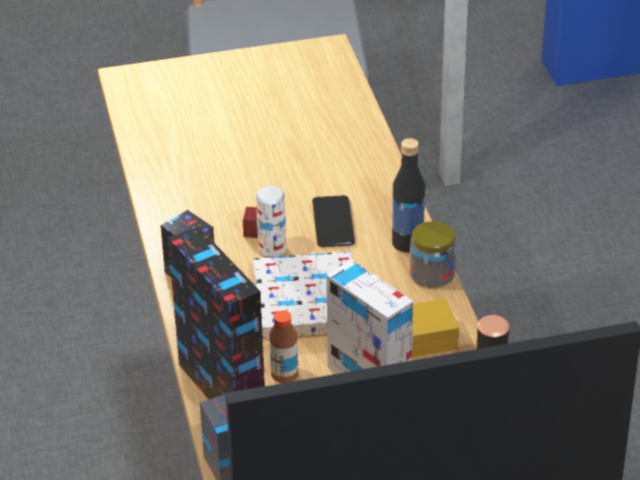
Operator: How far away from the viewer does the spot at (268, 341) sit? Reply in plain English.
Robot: Measured from the camera, the spot at (268, 341) is 3.23m away.
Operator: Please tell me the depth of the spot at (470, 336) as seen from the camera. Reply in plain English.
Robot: The z-distance from the camera to the spot at (470, 336) is 3.23m.
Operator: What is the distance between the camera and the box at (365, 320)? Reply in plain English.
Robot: Judging by eye, the box at (365, 320) is 3.01m from the camera.
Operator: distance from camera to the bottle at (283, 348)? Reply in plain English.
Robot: The camera sees the bottle at (283, 348) at a depth of 3.10m.
